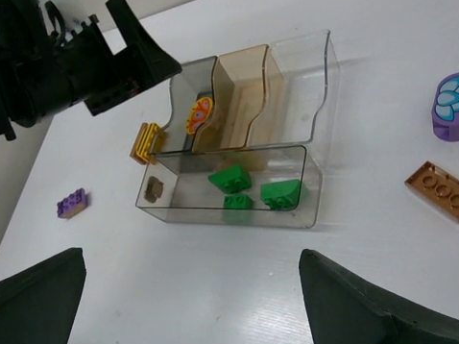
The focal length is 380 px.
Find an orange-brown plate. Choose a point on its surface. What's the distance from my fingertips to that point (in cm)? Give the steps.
Where the fingertips would meet: at (190, 258), depth ~ 14.9 cm
Orange-brown plate: at (445, 190), depth ~ 36.7 cm
Ahead = object depth - fingertip depth = 36.7 - 14.9 = 21.8 cm
Right of the fingertips ~ 24.2 cm
Down from the fingertips ~ -3.8 cm
Straight-line distance = sqrt(ahead**2 + right**2 + down**2) = sqrt(21.8**2 + 24.2**2 + (-3.8)**2) = 32.8 cm
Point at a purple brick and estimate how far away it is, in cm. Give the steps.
Pixel: (73, 203)
Edge pixels: (57, 214), (88, 194)
Apparent size = sqrt((88 - 57)**2 + (214 - 194)**2) = 37 px
True size ~ 6.7 cm
Depth = focal length * true size / apparent size = 380 * 6.7 / 37 = 68.8 cm
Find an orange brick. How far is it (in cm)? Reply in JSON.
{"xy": [146, 141], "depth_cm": 60.6}
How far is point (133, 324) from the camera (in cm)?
51.7
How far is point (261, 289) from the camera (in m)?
0.437
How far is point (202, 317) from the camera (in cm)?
46.5
